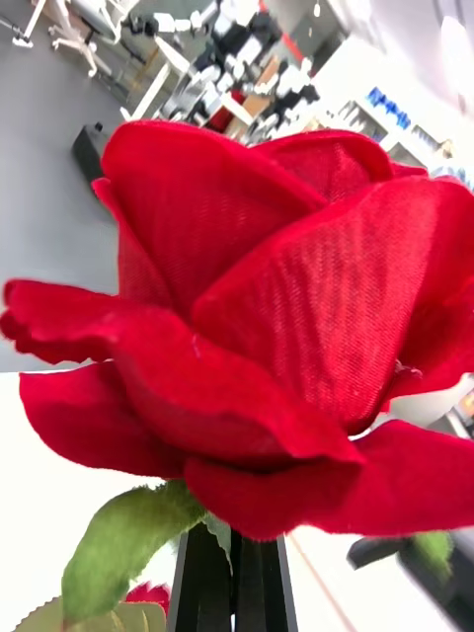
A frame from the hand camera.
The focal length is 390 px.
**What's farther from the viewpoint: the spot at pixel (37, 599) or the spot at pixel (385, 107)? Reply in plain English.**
The spot at pixel (385, 107) is deeper.

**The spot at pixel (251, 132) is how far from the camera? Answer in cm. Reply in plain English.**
Its depth is about 378 centimetres.

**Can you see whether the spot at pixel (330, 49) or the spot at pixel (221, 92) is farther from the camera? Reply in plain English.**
The spot at pixel (330, 49), by depth.

